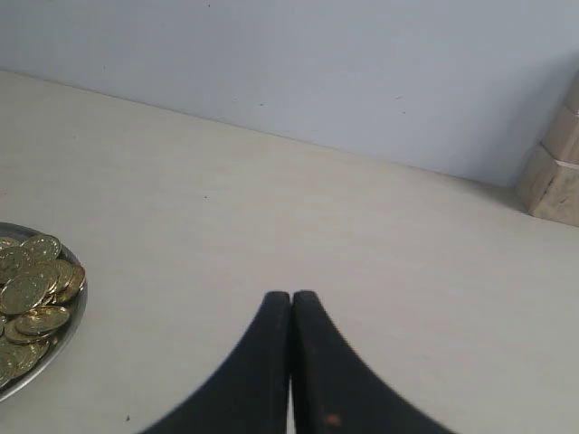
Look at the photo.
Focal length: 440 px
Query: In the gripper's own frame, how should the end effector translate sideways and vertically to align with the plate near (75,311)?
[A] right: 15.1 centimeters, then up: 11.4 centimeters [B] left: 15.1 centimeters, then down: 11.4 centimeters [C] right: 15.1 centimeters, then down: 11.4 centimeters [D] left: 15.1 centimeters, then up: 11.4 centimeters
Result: B
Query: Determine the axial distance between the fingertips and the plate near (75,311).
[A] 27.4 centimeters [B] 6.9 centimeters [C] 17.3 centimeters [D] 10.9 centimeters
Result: C
